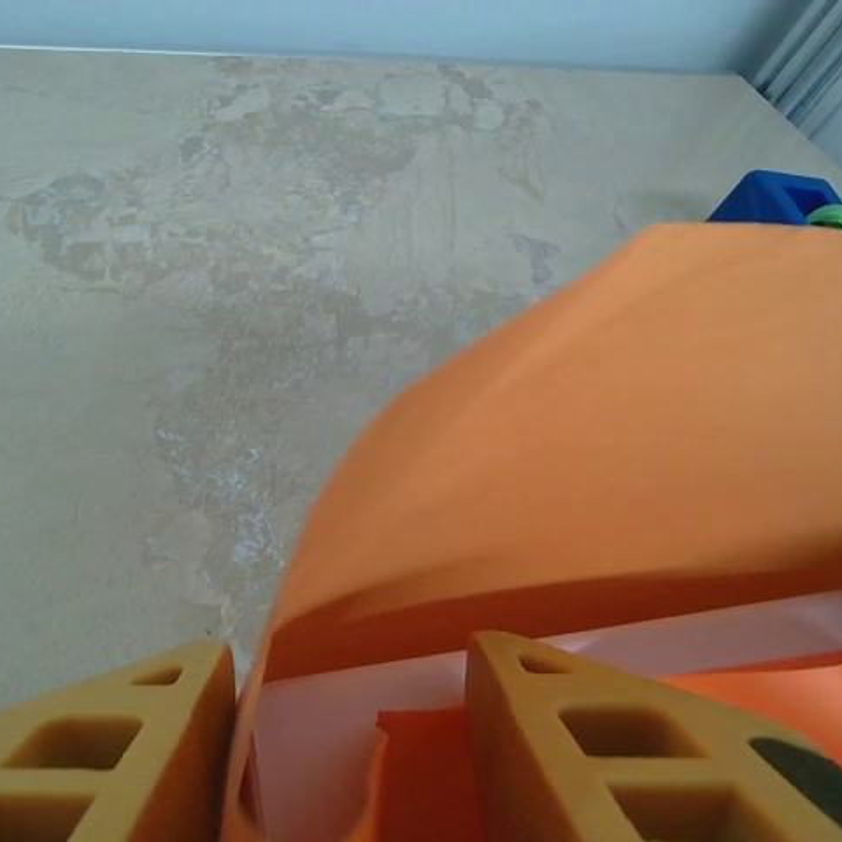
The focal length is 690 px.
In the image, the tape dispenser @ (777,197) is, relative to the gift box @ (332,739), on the right.
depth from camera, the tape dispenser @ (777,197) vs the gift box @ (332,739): farther
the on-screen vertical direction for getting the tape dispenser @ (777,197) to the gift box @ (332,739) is down
